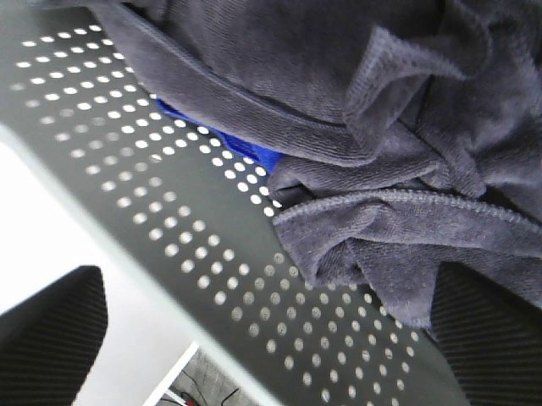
[request] If only the left half of the picture were kept, would the part of the towel located at (399, 128) be cropped out?
[reply] Yes
[request] Imagine wiping the image blank with a sideways stroke beginning at the left border. Does the towel located at (399, 128) vanish ahead of the centre point?
[reply] No
